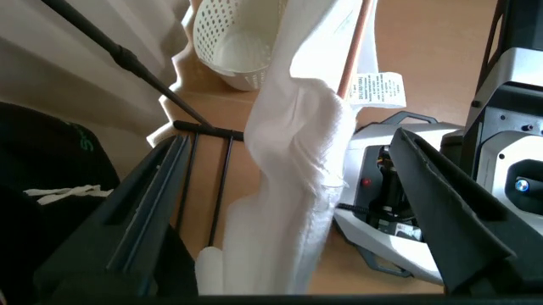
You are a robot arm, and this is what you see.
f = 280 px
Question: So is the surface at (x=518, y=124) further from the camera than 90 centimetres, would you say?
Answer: no

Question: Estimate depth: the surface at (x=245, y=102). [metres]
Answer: It's roughly 1.320 metres from the lens.

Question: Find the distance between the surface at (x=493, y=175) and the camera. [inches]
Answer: Its depth is about 14.2 inches.

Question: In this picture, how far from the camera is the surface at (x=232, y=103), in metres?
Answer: 1.326 metres from the camera.

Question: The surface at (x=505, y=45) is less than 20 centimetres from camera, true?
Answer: no

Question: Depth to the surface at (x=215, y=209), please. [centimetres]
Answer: Looks like 127.6 centimetres.

